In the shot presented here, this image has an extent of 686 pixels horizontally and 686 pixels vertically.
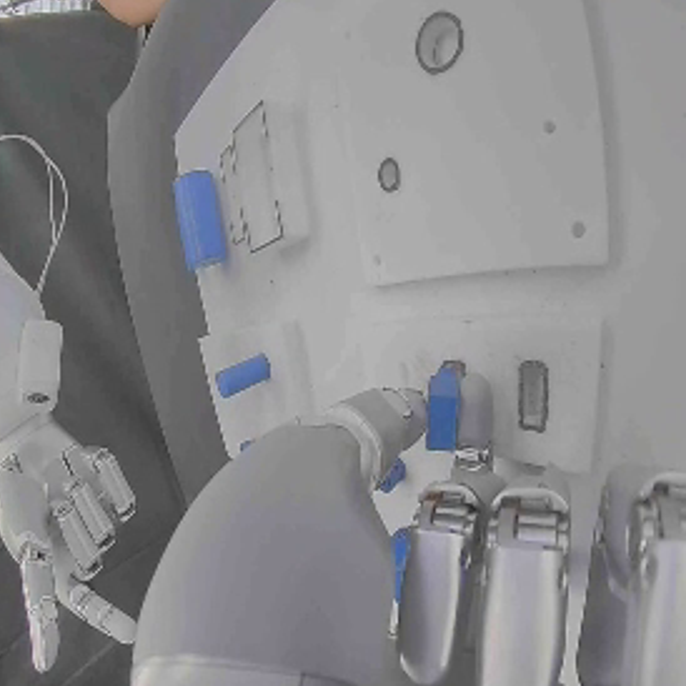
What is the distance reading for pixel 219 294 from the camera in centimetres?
29.9

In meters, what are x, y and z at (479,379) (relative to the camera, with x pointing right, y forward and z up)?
(0.056, 0.133, -0.011)

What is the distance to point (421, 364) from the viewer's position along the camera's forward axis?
0.159 meters

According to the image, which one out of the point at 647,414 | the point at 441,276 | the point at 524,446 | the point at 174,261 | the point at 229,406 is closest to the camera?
the point at 647,414

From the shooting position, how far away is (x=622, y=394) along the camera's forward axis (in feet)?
0.338

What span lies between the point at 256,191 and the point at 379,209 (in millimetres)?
87

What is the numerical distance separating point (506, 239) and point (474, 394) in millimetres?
51

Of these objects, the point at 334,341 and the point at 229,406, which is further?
the point at 229,406

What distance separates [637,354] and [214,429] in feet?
1.338

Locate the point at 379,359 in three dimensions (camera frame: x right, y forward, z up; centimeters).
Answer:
(1.9, 17.7, -0.7)

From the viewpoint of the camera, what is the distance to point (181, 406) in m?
0.465

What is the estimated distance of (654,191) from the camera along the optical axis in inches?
3.36

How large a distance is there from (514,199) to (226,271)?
23.2 cm

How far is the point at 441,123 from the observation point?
0.131m

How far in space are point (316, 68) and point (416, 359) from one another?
0.477 feet

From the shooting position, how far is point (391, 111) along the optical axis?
14.6 cm

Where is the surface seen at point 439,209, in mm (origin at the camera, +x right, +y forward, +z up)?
(39, 139, 47)

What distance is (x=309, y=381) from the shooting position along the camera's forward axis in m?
0.231

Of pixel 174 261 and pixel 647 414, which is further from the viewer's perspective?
pixel 174 261

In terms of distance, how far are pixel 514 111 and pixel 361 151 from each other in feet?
0.242

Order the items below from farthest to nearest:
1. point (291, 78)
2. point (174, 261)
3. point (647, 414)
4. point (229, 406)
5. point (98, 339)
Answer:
point (98, 339) → point (174, 261) → point (229, 406) → point (291, 78) → point (647, 414)

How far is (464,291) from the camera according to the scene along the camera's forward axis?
14.6 centimetres

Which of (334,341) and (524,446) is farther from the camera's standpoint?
(334,341)
